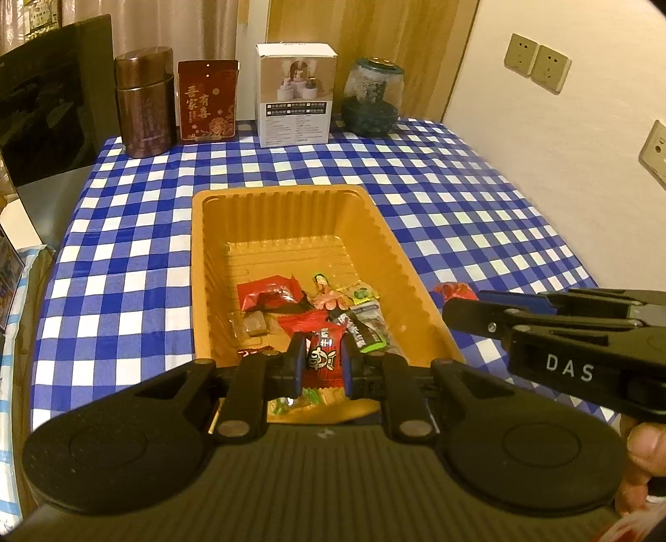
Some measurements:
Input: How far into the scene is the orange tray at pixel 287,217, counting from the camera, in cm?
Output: Approx. 38.7 cm
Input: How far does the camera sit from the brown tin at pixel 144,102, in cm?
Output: Approx. 41.7 cm
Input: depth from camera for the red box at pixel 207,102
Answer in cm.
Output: Approx. 47.8 cm
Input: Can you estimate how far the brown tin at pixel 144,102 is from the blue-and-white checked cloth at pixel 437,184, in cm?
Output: Approx. 55.8 cm
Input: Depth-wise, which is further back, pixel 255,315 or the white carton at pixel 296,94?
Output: The white carton at pixel 296,94
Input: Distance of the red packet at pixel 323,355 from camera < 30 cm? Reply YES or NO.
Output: YES
